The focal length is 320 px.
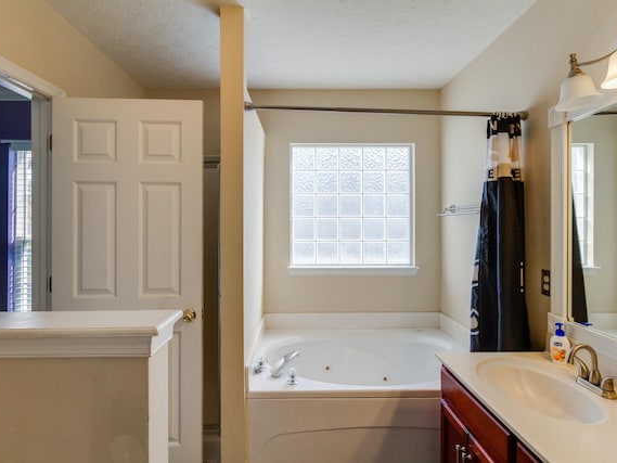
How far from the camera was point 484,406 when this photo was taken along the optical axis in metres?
1.14

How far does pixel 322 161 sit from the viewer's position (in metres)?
2.64

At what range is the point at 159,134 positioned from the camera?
66.6 inches

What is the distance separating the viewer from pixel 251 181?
189cm

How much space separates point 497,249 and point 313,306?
4.55ft

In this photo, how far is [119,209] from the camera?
5.44ft

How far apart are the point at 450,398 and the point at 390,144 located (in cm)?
186

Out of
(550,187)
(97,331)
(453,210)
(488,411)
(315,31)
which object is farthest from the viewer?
(453,210)

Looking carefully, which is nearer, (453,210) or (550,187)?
(550,187)

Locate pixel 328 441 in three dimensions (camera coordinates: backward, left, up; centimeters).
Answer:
(-172, -10, -112)

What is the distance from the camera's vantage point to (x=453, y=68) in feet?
7.45

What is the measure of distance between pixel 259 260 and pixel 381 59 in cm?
158

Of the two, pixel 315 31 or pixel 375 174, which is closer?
pixel 315 31

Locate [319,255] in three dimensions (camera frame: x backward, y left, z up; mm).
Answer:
(-2650, -85, -195)

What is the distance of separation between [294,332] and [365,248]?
88 centimetres

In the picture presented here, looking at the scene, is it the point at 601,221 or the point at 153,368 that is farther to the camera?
the point at 601,221

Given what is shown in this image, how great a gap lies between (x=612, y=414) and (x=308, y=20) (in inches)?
79.9

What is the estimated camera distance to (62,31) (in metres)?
1.63

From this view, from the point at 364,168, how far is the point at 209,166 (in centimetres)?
122

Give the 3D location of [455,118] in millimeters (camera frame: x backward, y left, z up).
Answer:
(-2348, -1048, 805)

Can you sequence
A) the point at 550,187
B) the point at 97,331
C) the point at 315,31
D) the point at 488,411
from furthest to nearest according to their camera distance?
1. the point at 315,31
2. the point at 550,187
3. the point at 488,411
4. the point at 97,331

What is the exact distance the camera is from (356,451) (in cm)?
173

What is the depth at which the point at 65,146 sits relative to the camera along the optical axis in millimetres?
1630
